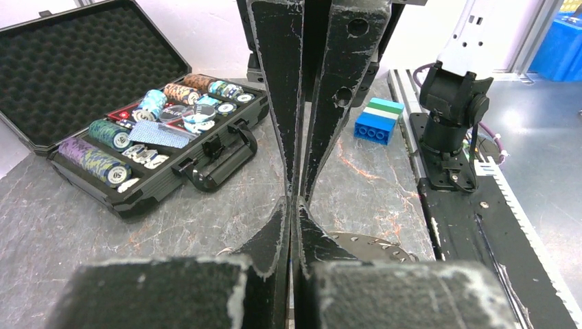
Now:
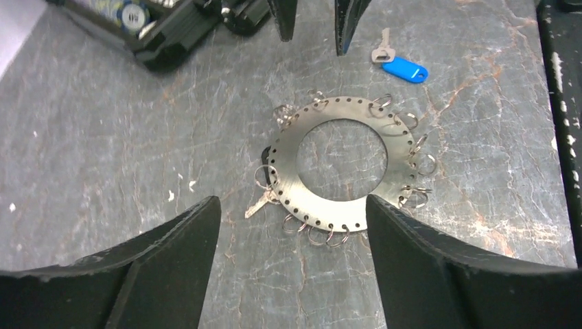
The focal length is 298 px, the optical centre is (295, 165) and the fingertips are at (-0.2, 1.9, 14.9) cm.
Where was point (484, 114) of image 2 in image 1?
[392, 262]
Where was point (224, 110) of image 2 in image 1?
[185, 255]
